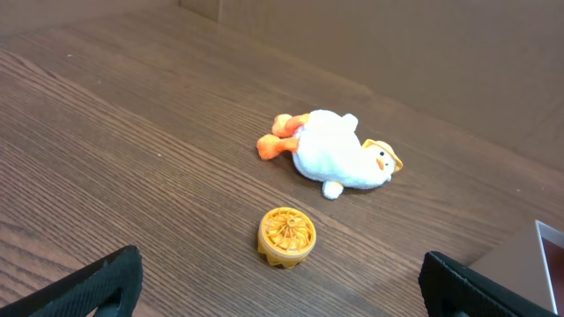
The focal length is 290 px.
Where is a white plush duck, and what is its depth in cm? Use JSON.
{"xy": [341, 163], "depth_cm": 31.0}
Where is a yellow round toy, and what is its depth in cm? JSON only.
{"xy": [286, 229], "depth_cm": 25.1}
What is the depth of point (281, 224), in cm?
25.4
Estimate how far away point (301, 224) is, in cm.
25.9
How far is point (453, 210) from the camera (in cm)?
36.8
